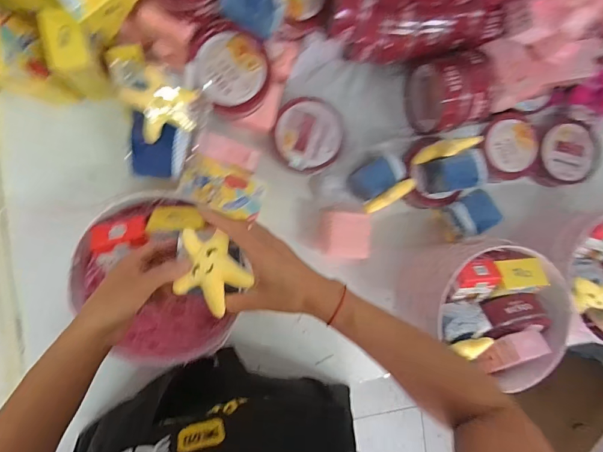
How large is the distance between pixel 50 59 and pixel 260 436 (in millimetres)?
589

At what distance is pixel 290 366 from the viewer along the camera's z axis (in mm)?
636

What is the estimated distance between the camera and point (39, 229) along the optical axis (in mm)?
576

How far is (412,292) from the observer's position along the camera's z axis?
620 mm

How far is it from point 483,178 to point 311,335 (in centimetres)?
38.2

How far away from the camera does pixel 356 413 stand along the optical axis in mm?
665

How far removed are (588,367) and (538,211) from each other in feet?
1.75

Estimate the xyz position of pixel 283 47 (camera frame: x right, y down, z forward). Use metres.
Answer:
(-0.028, -0.270, 0.562)

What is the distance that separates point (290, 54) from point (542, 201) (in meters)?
0.55

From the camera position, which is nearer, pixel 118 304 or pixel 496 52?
pixel 118 304

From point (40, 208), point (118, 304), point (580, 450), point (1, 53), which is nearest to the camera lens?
point (118, 304)

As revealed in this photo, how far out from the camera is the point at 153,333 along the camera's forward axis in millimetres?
504

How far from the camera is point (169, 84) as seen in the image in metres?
0.49

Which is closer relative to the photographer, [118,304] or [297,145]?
[118,304]

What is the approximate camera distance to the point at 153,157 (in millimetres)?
517

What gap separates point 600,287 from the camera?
0.59 m

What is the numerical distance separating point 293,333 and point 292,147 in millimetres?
318

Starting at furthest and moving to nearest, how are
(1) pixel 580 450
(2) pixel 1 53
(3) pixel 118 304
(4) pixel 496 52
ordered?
(1) pixel 580 450
(4) pixel 496 52
(2) pixel 1 53
(3) pixel 118 304

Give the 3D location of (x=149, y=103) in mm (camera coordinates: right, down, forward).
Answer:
(-203, -163, 487)

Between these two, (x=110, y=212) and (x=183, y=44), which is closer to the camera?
(x=110, y=212)

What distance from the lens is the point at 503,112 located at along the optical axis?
2.189 ft

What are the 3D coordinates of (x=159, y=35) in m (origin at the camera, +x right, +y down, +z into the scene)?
(-0.208, -0.278, 0.537)

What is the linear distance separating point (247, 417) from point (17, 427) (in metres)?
0.31
